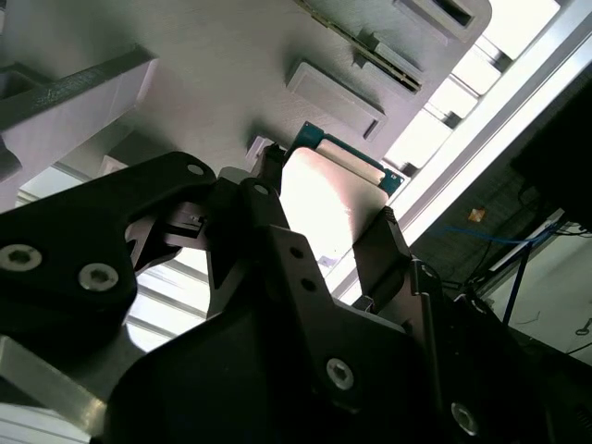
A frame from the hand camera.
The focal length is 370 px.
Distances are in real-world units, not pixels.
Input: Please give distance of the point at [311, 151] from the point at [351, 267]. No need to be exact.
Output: approximately 16 cm
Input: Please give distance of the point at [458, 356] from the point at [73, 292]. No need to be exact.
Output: approximately 8 cm
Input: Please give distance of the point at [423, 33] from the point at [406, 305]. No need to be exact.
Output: approximately 15 cm
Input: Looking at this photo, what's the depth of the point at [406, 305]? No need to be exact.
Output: approximately 11 cm
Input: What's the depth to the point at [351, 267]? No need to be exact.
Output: approximately 29 cm
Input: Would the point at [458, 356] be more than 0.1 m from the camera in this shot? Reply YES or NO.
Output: NO
